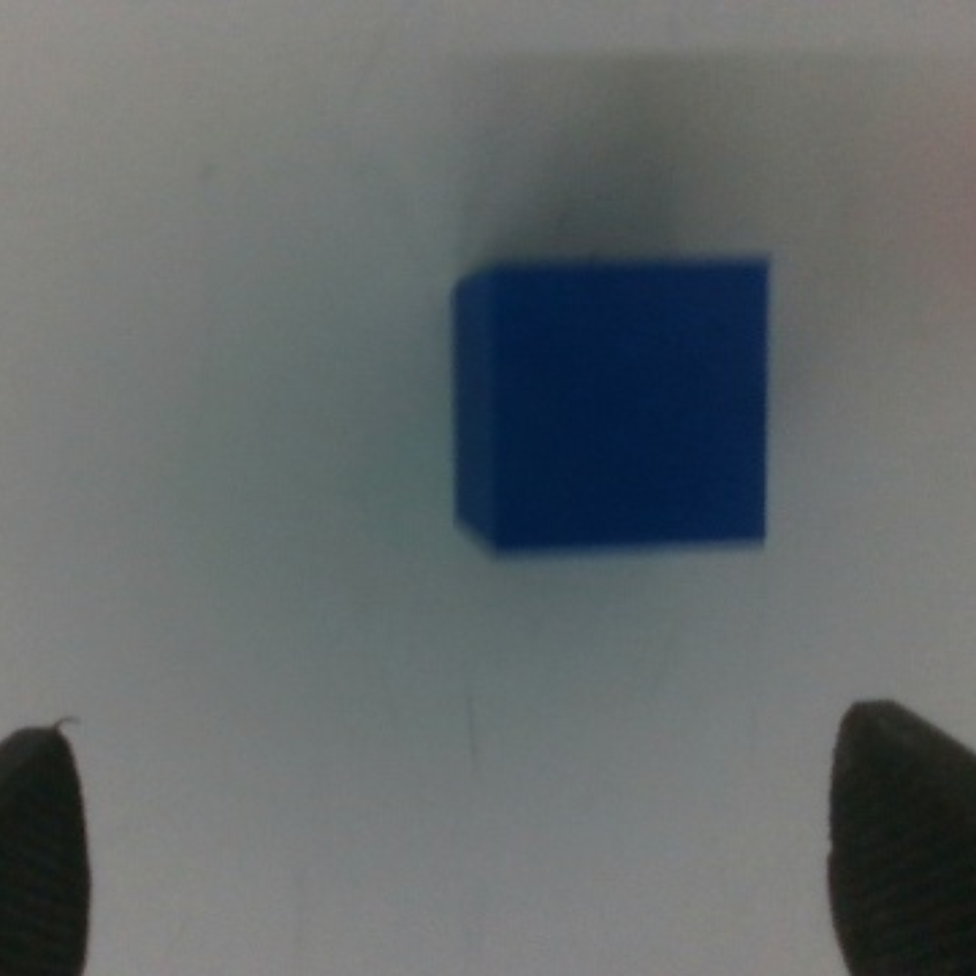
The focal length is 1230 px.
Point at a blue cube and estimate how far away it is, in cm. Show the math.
Pixel: (611, 351)
Opposite edges: (609, 262), (613, 547)
Apparent span = √((613 − 609)² + (547 − 262)²) = 285 px
Actual span ≈ 5.0 cm
Depth = focal length × actual span ÷ apparent span = 1230 × 5.0 ÷ 285 = 21.6 cm
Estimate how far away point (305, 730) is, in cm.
26.3
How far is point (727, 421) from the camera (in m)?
0.217
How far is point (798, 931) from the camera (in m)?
0.279
